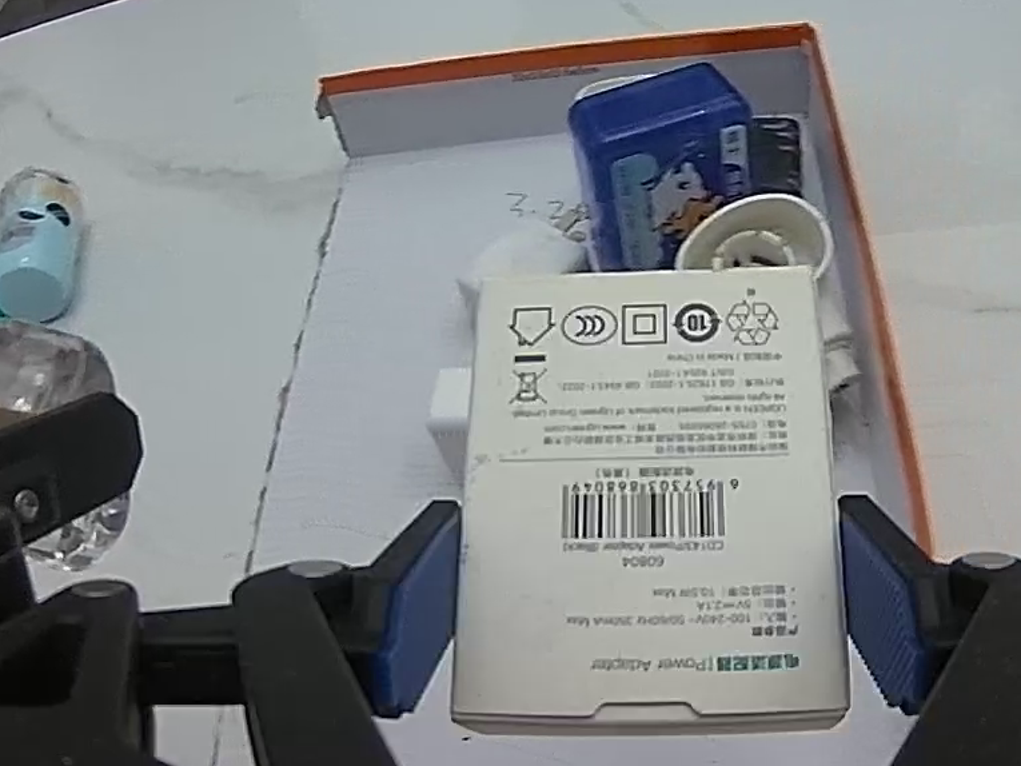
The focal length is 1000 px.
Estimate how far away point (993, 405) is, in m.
0.342
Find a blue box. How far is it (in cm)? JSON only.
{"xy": [663, 146], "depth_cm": 32.7}
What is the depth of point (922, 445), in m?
0.335
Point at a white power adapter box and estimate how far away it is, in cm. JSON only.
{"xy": [649, 518], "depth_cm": 13.3}
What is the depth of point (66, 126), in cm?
54.7
